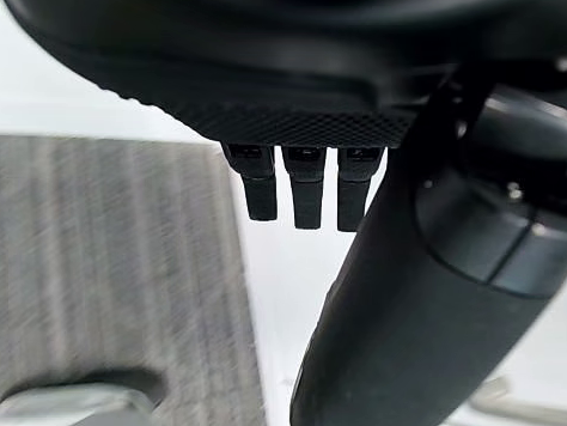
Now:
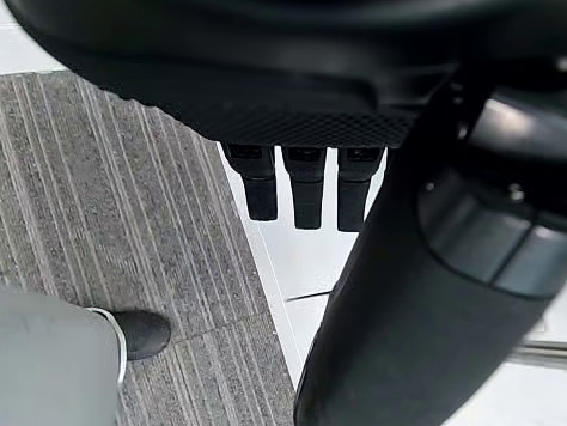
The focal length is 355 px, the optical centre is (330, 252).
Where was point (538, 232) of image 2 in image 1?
on the gripper
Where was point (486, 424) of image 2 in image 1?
out of view
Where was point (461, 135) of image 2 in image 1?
on the gripper
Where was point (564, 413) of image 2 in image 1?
out of view
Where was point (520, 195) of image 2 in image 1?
on the gripper
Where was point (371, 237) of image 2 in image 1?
on the gripper
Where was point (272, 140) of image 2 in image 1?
on the gripper
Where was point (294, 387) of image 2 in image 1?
out of view
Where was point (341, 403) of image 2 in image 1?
on the gripper
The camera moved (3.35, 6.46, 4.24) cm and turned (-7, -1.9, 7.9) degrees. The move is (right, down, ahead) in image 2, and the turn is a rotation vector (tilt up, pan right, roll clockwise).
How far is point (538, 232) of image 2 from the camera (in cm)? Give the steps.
Match in image 1: it moves with the camera, so can't triangulate
Estimated depth ≈ 4.2 cm
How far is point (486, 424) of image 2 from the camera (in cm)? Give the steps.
Match in image 1: out of view, so can't triangulate
Estimated depth ≈ 20.1 cm
